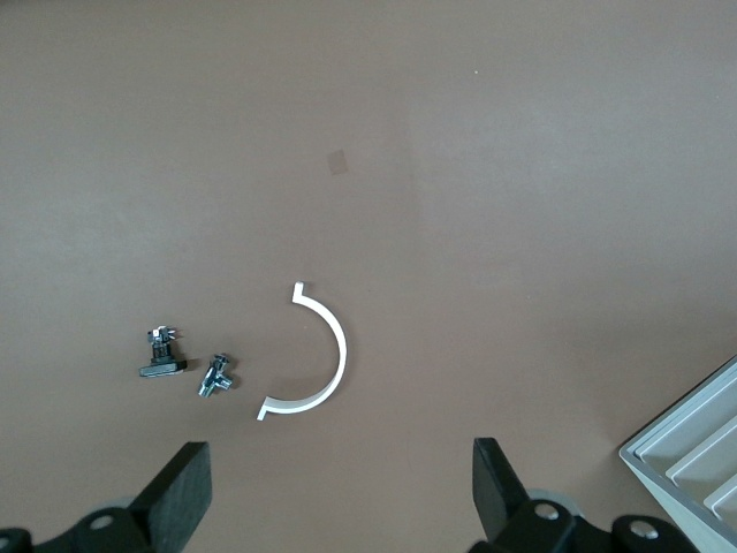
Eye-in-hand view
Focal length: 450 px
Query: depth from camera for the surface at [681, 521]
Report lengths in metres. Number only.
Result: 0.57
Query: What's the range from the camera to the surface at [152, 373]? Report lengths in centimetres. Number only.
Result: 59
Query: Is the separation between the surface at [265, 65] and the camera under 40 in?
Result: yep
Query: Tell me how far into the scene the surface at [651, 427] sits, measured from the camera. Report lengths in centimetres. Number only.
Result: 62
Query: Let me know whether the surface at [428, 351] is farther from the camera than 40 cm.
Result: yep
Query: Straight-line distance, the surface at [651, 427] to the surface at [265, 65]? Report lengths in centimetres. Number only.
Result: 72
